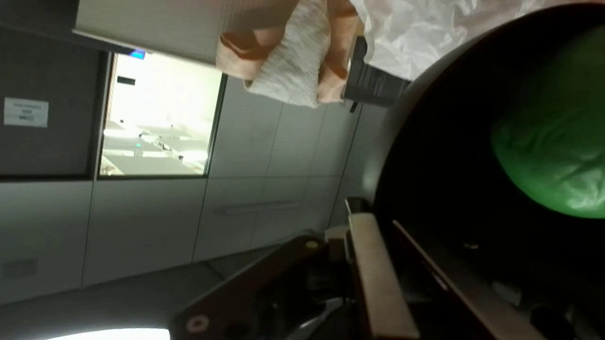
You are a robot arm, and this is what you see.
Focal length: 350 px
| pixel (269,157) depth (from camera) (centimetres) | 388 |
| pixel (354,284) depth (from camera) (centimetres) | 9 |
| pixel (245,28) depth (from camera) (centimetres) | 44 |
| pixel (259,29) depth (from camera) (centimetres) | 42 |
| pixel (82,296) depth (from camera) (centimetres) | 290 |
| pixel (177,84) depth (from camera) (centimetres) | 302 |
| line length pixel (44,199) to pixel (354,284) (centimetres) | 322 |
